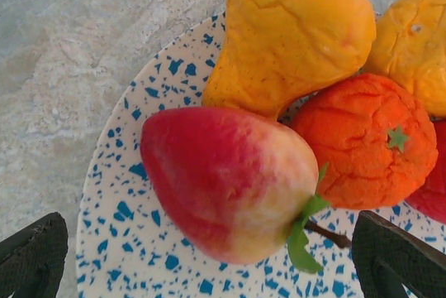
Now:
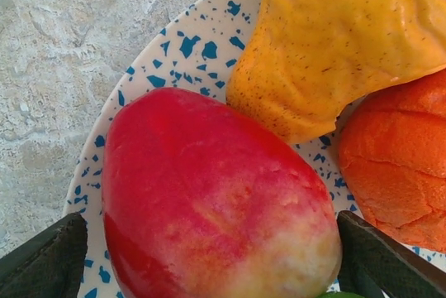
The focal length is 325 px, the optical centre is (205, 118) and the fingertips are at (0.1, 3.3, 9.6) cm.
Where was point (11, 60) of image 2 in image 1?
[46, 78]
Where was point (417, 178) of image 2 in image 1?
[328, 152]
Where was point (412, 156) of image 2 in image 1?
[323, 137]
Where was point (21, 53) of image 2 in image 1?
[53, 72]
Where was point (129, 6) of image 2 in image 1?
[131, 38]
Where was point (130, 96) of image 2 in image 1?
[133, 102]
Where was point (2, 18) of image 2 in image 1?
[40, 47]
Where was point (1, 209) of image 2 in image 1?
[37, 184]
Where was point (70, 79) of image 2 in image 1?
[88, 91]
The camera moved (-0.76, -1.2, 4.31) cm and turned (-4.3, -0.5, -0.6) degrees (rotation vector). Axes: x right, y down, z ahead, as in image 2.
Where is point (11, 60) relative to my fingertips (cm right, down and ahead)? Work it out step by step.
In image 1: (46, 78)
Lens distortion: small
Corrected for the turn = (46, 78) rotated by (4.3, 0.5, 0.6) degrees = (48, 52)
Parallax in x = 48 - 11 = 37 px
Pixels from centre = 48 - 205 = -157 px
Depth = (focal length × move right - pixels from centre × move ahead) / parallax = (325 × (-0.76) - (-157) × 4.31) / 37 = (-247 - (-676.67)) / 37 = 429.67 / 37 = 11.6 cm
Right of the camera = (x - centre x) × depth / focal length = (11 - 205) × 11.6 / 325 = -6.9 cm
Down from the camera = (y - centre y) × depth / focal length = (60 - 118) × 11.6 / 325 = -2.1 cm
From the fingertips = (right, down, depth) - fingertips = (-6.9, -2.1, 11.6) - (0.1, 3.3, 9.6) = (-7.0, -5.4, 2.0) cm
Between the fingers? no
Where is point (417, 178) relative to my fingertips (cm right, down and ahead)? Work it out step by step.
In image 1: (328, 152)
Lens distortion: small
Corrected for the turn = (328, 152) rotated by (4.3, 0.5, 0.6) degrees = (330, 129)
Parallax in x = 330 - 417 = -87 px
Pixels from centre = 330 - 205 = 125 px
Depth = (focal length × move right - pixels from centre × move ahead) / parallax = (325 × (-0.76) - 125 × 4.31) / (-87) = (-247 - 538.75) / (-87) = -785.75 / (-87) = 9.0 cm
Right of the camera = (x - centre x) × depth / focal length = (417 - 205) × 9.0 / 325 = 5.9 cm
Down from the camera = (y - centre y) × depth / focal length = (178 - 118) × 9.0 / 325 = 1.7 cm
From the fingertips = (right, down, depth) - fingertips = (5.9, 1.7, 9.0) - (0.1, 3.3, 9.6) = (5.8, -1.6, -0.6) cm
Between the fingers? no
